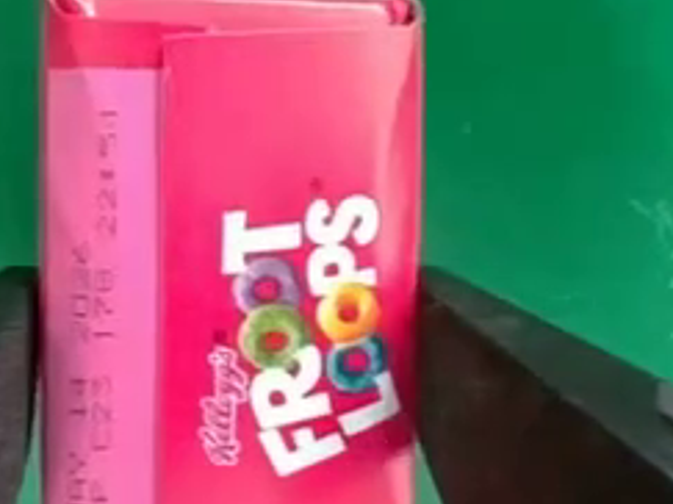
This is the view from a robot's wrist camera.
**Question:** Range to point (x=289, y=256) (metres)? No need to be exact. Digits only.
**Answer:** 0.10

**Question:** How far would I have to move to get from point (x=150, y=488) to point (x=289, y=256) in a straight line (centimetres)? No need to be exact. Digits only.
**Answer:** 3

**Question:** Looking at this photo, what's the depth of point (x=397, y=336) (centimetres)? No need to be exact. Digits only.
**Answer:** 10

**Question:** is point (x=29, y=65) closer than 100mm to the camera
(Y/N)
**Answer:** N

